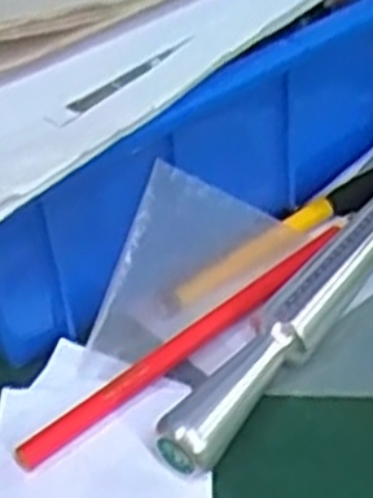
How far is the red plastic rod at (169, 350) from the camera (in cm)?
34.8
